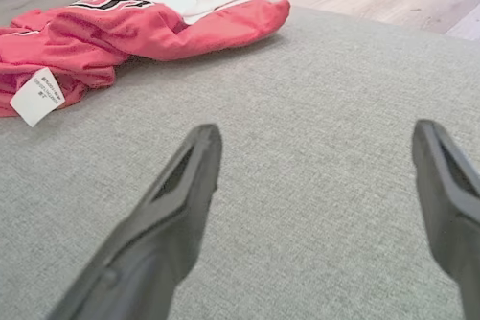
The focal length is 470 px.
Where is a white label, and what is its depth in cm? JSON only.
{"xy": [38, 98], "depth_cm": 30.9}
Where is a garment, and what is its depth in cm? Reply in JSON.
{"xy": [171, 21], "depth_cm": 38.5}
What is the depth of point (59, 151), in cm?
29.5
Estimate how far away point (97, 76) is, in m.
0.348
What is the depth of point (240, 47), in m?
0.389
